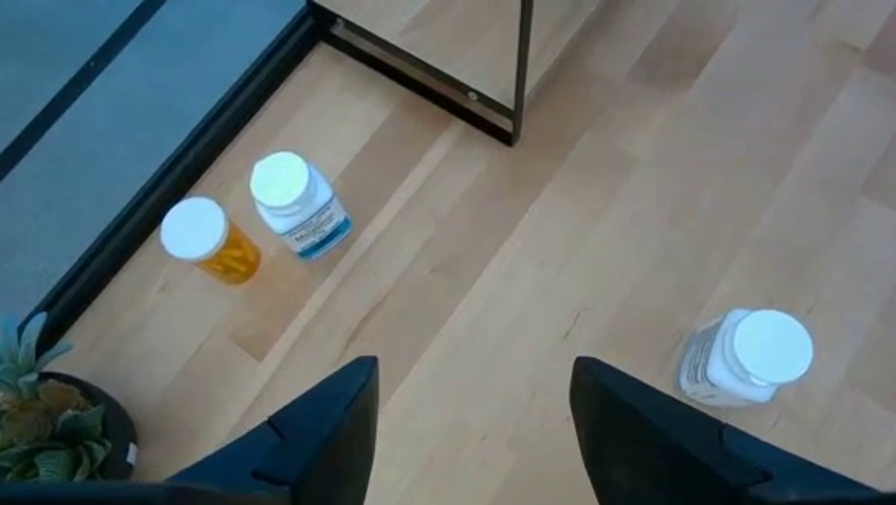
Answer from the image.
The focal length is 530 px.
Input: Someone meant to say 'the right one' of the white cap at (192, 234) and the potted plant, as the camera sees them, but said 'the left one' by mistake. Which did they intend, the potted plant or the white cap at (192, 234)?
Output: the white cap
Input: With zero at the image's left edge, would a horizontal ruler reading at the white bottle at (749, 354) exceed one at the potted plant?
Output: yes
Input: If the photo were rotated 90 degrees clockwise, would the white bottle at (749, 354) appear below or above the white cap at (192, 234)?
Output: below
